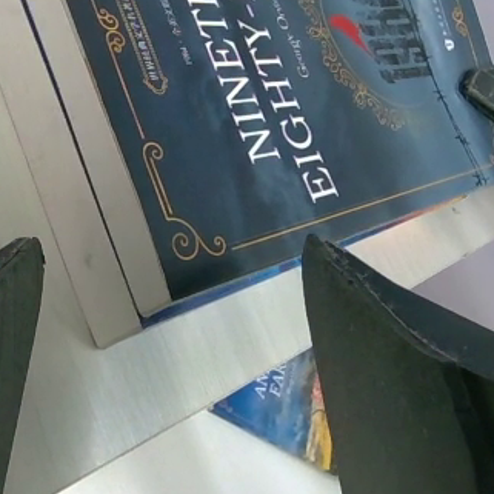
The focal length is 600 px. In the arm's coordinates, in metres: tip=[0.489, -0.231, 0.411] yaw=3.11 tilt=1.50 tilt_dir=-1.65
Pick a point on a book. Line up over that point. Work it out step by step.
Book: at (231, 46)
Going straight down, the gripper lands at: (166, 254)
Error right in the picture ≈ 0.017 m
Error up in the picture ≈ 0.074 m
Picture right, in the arm's axes = (cos(yaw), sin(yaw)) = (cos(3.11), sin(3.11)) = (-1.000, 0.032)
Picture up, in the arm's axes = (-sin(yaw), cos(yaw)) = (-0.032, -1.000)
Move = error right × picture right + error up × picture up = 0.017 × (-1.000, 0.032) + 0.074 × (-0.032, -1.000) = (-0.019, -0.073) m
New position = tip + move = (0.489, -0.231) + (-0.019, -0.073) = (0.470, -0.304) m
Length of the move = √((-0.019)² + (-0.073)²) = 0.075 m
Lined up before moving (within 0.02 m)? 0.075 ≥ 0.02, so no
